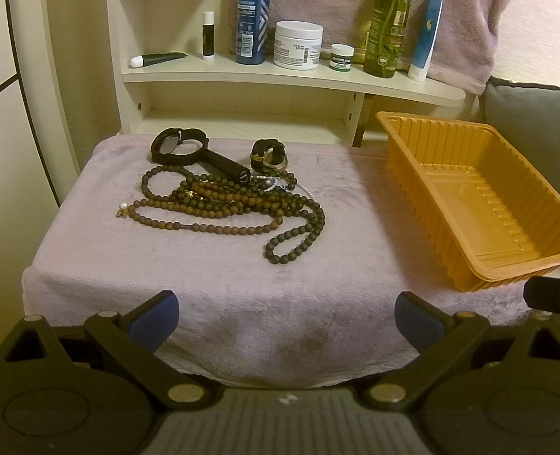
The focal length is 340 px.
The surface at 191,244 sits 318 mm from the camera.
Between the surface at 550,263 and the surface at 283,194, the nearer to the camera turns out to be the surface at 550,263.
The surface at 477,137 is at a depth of 436 mm.
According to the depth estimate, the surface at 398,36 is 391 mm from the camera.
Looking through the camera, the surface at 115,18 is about 333 mm away.
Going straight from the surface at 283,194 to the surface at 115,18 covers 307 mm.
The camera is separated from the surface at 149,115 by 507 mm.
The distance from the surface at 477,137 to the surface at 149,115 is 510 mm.
